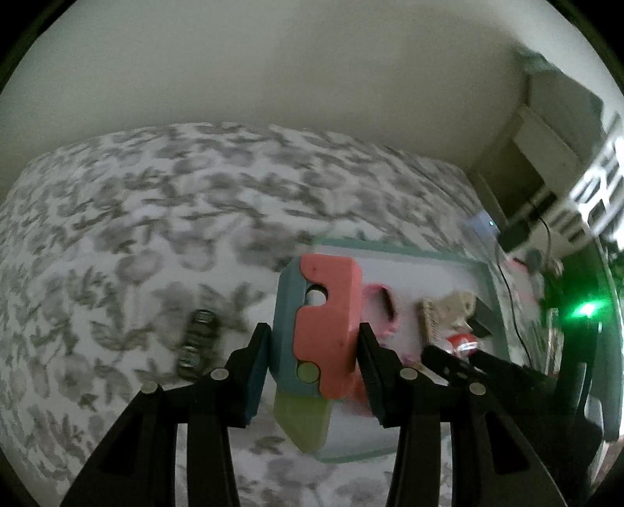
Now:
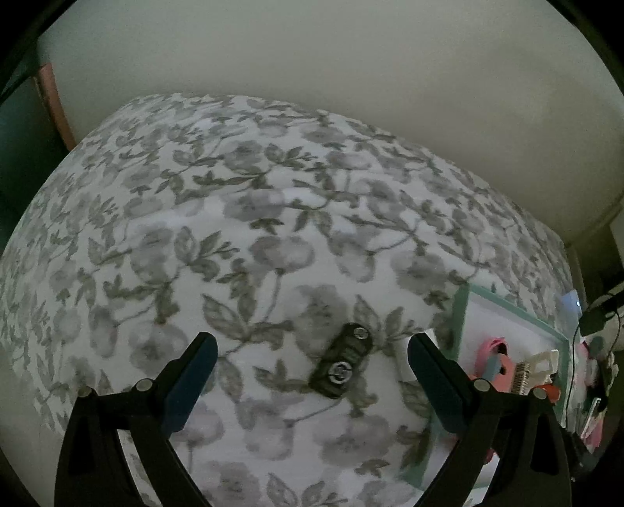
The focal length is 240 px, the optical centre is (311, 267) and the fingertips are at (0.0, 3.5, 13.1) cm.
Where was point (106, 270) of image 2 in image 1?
[29, 326]
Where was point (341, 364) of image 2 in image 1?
[186, 349]
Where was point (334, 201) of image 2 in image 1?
[174, 206]
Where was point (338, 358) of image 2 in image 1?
[182, 343]
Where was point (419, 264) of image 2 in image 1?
[260, 236]
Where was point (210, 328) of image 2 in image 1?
[99, 346]
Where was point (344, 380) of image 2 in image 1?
[192, 362]
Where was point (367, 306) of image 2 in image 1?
[212, 291]
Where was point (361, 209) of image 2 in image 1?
[200, 204]
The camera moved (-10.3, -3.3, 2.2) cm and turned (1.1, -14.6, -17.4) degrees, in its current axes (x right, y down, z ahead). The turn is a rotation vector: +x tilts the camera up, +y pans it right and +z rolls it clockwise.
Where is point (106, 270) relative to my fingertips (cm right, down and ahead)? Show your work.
Same point in image 1: (29, 326)
Lens distortion: too large to triangulate
Depth ≈ 21.4 cm
Right of the camera ≈ -24.9 cm
Down from the camera ≈ 0.4 cm
From the fingertips = (right, down, depth) − fingertips = (-24.9, 0.4, 21.4) − (0.0, 3.5, 13.1) = (-24.9, -3.1, 8.3) cm
Between the fingers? no
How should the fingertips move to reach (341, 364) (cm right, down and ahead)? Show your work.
Same point in image 1: (186, 349)
Lens distortion: too large to triangulate
Depth ≈ 18.5 cm
Right of the camera ≈ 2.5 cm
Down from the camera ≈ 8.0 cm
From the fingertips = (right, down, depth) − fingertips = (2.5, 8.0, 18.5) − (0.0, 3.5, 13.1) = (2.5, 4.5, 5.4) cm
Between the fingers? no
